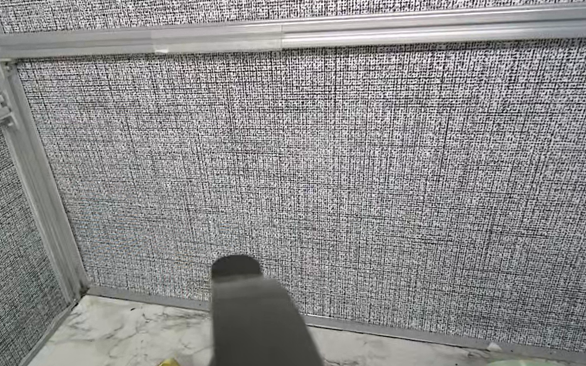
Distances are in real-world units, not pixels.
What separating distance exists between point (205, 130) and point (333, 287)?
332 mm

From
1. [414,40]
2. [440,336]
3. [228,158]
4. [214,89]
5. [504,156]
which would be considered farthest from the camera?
[440,336]

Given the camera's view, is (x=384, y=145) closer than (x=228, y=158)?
Yes

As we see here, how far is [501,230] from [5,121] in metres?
0.798

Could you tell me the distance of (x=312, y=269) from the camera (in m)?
0.682

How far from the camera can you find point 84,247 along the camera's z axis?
2.516ft

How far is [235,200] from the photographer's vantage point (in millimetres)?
653

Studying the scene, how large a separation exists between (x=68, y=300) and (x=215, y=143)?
1.564ft

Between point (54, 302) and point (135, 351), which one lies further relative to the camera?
point (54, 302)

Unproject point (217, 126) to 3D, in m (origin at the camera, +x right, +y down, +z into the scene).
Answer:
(-0.120, -0.081, 0.602)

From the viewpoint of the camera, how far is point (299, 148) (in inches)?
23.31

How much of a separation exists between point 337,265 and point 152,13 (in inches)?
18.14

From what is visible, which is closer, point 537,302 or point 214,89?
point 214,89

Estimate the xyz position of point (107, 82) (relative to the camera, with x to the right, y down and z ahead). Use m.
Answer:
(-0.298, -0.149, 0.604)

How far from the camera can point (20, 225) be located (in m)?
0.667

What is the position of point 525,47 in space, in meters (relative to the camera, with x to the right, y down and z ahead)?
(0.259, -0.141, 0.479)

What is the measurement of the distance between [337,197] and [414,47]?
0.222 meters

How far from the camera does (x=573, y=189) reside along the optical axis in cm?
53.8

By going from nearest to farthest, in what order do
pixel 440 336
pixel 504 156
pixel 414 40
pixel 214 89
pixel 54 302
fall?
1. pixel 414 40
2. pixel 504 156
3. pixel 214 89
4. pixel 440 336
5. pixel 54 302

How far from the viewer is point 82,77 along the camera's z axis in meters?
0.607

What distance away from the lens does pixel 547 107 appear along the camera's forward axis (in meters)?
0.500

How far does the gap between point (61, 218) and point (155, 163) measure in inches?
9.93

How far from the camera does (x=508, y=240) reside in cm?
59.0
